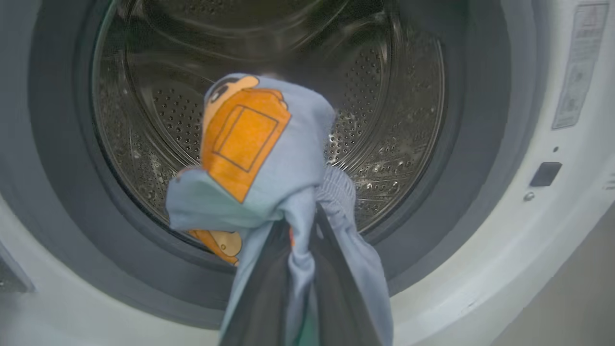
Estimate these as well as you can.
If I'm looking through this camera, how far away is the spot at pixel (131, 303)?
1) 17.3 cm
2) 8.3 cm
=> 1) 17.3 cm
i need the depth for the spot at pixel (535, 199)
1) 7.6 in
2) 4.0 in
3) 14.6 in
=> 1) 7.6 in
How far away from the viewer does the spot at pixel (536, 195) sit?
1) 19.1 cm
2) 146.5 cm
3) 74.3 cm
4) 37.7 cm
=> 1) 19.1 cm
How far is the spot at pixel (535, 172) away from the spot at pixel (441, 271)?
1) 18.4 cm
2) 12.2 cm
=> 2) 12.2 cm
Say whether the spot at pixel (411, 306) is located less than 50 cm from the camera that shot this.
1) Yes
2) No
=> 1) Yes
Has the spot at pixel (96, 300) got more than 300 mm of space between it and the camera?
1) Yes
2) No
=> 2) No
